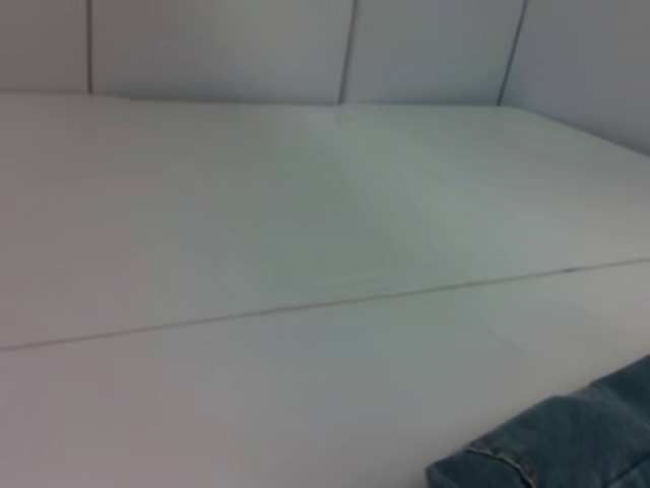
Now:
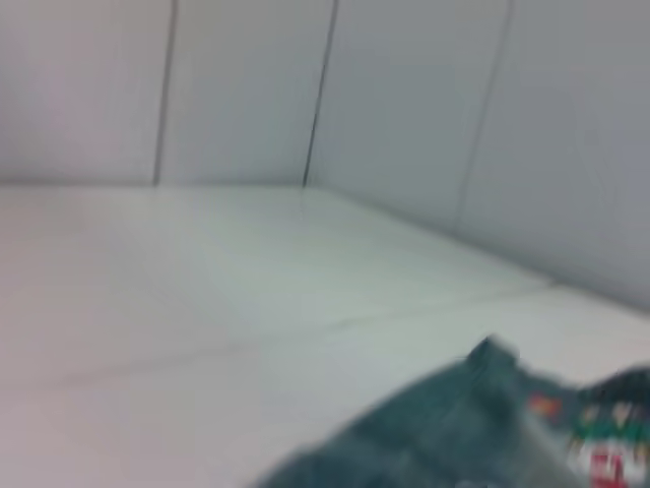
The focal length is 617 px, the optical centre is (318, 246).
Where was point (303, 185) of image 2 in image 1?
[499, 107]
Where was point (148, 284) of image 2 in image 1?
[341, 216]
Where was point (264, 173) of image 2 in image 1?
[456, 93]
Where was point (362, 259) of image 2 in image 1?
[579, 200]
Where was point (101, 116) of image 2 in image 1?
[290, 27]
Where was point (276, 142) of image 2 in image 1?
[473, 58]
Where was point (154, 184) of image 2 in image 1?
[341, 103]
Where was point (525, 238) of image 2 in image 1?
out of view
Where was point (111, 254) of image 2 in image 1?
[301, 180]
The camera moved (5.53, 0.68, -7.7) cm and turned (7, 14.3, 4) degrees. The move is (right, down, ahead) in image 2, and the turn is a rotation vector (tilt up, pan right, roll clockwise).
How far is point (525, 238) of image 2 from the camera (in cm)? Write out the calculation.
In image 1: out of view, so can't triangulate
Depth by eye ≈ 108.1 cm
